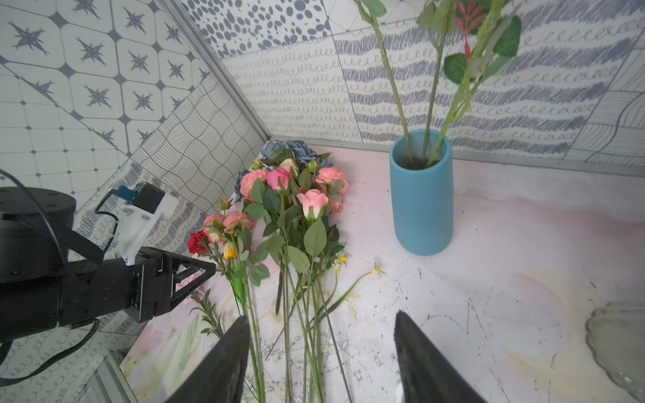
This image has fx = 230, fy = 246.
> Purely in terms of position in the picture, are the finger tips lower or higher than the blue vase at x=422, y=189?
In the picture, the finger tips appear lower than the blue vase at x=422, y=189.
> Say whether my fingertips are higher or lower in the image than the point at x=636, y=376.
The fingertips are higher in the image.
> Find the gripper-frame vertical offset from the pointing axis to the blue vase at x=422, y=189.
Shift 2.9 centimetres down.
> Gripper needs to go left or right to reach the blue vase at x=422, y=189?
That's right.
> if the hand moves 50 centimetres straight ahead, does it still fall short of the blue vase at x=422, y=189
No
